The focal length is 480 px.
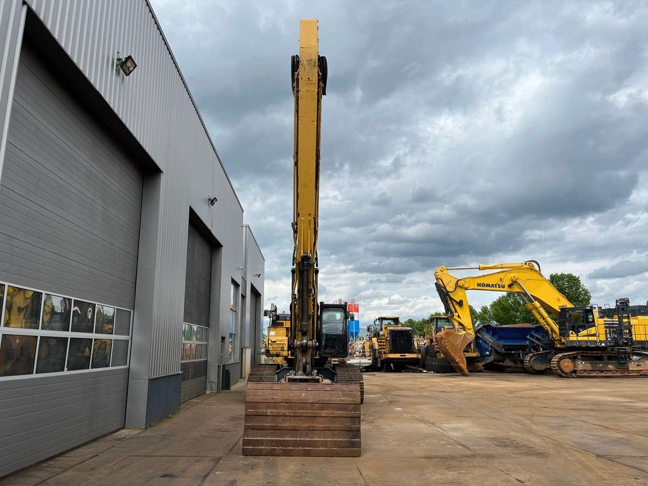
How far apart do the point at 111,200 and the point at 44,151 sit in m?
2.64

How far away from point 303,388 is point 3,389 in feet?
14.4

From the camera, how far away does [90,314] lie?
9.26 m

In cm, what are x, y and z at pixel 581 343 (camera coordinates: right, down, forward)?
(1366, 536, 2558)

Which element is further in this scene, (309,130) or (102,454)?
(309,130)

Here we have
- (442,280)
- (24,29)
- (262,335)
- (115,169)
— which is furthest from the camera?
(262,335)

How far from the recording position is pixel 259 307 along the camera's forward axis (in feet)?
122

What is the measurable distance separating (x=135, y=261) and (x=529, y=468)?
30.5 feet

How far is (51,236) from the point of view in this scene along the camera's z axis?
7.91 metres

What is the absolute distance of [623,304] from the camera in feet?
82.6

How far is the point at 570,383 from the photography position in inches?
874

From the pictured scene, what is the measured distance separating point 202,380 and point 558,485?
14669 mm

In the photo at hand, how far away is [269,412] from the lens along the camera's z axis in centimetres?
805

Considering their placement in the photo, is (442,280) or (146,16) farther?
(442,280)

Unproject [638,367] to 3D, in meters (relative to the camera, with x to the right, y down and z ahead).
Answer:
(16.94, 6.74, 25.97)

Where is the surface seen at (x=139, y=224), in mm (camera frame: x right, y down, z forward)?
(-4552, -445, 11883)

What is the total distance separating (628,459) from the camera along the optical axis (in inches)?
309

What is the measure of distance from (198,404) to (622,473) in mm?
12046

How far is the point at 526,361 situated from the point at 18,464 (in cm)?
2612

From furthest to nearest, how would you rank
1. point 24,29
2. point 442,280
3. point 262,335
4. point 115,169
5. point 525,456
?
1. point 262,335
2. point 442,280
3. point 115,169
4. point 525,456
5. point 24,29

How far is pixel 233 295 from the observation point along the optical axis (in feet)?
82.0

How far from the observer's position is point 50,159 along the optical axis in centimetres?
788
